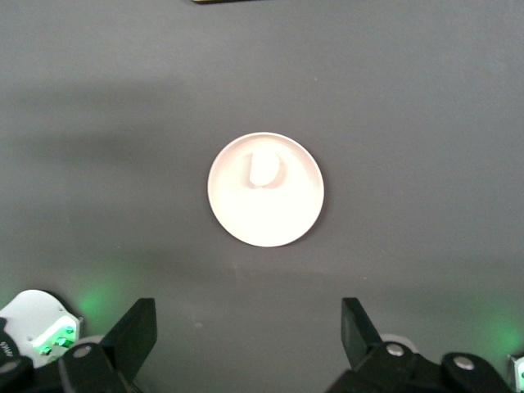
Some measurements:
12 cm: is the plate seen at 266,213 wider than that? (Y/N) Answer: Y
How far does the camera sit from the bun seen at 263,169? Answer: About 50.6 cm
